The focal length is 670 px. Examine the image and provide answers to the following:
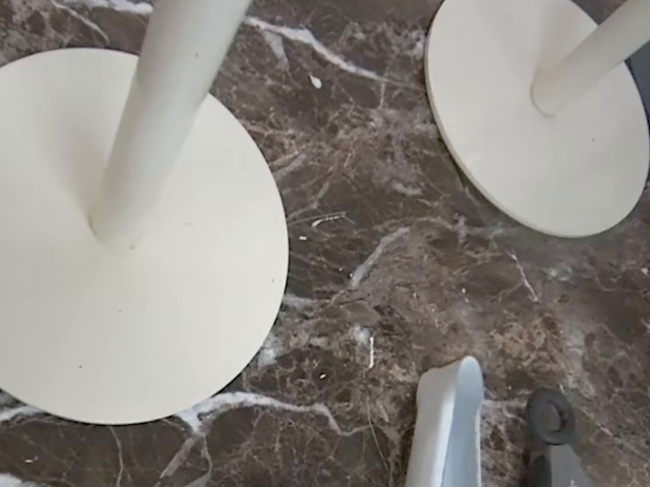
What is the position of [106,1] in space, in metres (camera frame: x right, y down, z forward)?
(-0.092, -0.093, 0.285)

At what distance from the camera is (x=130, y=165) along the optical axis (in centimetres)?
20.1

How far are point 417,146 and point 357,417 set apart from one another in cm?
12.7

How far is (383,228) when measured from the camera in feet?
1.006

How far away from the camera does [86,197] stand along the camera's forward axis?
247 millimetres

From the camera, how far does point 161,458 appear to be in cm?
23.1

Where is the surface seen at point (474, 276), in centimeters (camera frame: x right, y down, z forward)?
(6.7, 1.6, 32.0)

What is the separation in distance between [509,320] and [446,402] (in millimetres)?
70

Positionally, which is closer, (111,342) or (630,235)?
(111,342)

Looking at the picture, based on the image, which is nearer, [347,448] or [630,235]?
[347,448]

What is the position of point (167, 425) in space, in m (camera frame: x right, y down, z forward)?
(-0.058, 0.062, 0.235)

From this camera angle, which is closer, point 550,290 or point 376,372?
point 376,372

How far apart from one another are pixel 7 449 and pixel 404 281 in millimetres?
174

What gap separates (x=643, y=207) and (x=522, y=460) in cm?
16.0

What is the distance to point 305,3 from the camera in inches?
13.03

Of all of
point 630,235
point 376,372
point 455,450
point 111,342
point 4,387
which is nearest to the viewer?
point 4,387

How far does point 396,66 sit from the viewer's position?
342 millimetres

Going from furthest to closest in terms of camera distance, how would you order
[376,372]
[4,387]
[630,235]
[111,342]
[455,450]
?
1. [630,235]
2. [376,372]
3. [455,450]
4. [111,342]
5. [4,387]

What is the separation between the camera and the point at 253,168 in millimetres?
282

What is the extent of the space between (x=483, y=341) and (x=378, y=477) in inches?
3.15

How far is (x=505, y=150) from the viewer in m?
0.349

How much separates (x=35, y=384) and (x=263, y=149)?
13.2cm

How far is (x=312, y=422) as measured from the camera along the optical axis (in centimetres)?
26.1
